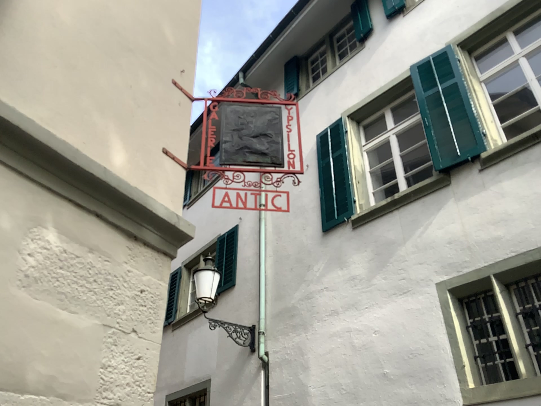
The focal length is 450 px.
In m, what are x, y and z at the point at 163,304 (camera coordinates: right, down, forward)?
(-0.50, 0.49, 2.17)

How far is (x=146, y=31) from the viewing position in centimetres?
273

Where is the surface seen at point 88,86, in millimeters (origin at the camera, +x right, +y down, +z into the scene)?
(-860, -565, 2178)

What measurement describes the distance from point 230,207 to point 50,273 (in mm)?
1081

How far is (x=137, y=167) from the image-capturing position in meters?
2.28

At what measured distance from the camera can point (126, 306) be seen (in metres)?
1.97

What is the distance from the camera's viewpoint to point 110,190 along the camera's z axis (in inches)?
79.1

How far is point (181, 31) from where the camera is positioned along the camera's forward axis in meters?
3.08

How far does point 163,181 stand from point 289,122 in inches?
36.3

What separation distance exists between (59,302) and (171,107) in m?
1.42

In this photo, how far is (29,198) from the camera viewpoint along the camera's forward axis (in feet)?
5.59

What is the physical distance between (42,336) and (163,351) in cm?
68

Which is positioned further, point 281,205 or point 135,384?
point 281,205

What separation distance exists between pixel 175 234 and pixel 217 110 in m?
0.97

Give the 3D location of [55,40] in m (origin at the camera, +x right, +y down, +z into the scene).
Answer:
(-0.98, -0.75, 2.08)

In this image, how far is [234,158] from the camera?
271 cm

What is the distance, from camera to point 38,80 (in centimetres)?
193

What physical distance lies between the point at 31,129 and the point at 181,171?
991 mm

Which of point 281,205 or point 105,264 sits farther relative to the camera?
point 281,205

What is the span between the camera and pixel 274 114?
2889 mm
